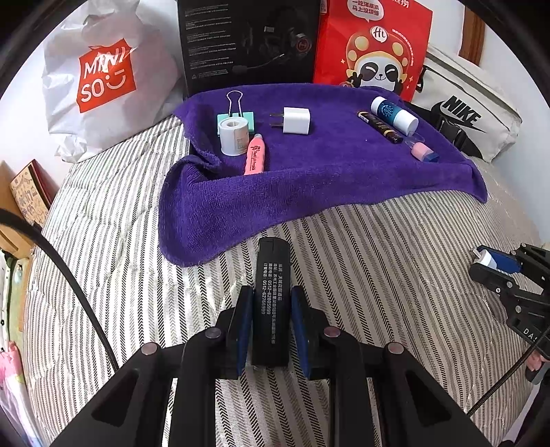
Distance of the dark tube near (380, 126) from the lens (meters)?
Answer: 0.232 m
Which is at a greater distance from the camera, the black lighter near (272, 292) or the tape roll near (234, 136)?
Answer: The tape roll
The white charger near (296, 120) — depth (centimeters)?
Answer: 20.1 cm
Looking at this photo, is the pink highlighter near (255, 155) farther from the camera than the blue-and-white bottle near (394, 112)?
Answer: No
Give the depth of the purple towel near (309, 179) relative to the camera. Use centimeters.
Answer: 13.6 cm
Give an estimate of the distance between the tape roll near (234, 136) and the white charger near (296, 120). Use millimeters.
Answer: 73 mm
